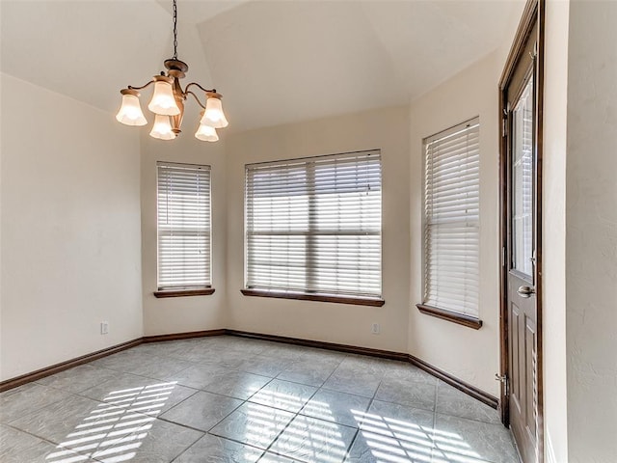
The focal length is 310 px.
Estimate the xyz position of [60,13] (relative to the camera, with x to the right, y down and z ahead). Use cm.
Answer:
(-192, -168, 236)

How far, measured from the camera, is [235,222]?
381 centimetres

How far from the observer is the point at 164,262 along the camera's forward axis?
12.0 ft

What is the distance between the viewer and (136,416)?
210cm

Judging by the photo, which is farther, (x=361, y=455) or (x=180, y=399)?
(x=180, y=399)

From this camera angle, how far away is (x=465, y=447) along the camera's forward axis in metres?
1.80

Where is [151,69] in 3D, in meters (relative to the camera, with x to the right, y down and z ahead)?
(-1.57, -1.62, 3.06)

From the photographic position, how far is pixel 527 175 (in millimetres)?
1647

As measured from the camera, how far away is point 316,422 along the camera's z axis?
2.04 metres

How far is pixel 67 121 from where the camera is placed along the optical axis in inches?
114

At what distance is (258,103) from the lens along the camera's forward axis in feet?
11.1

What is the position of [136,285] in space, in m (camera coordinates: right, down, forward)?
(-1.97, 0.61, 3.50)

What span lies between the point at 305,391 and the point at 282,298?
1.25m

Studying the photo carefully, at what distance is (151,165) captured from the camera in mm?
3564

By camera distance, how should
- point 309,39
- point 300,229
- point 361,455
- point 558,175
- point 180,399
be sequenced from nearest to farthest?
point 558,175 → point 361,455 → point 180,399 → point 309,39 → point 300,229

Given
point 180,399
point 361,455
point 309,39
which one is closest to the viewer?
point 361,455

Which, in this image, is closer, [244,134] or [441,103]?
[441,103]

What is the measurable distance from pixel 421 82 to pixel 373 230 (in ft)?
4.72

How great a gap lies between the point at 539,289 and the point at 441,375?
1.71 meters

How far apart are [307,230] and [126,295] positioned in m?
2.14

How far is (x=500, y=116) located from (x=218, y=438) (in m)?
2.76

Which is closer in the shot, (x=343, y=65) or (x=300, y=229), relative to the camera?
(x=343, y=65)

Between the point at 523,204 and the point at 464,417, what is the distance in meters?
1.47
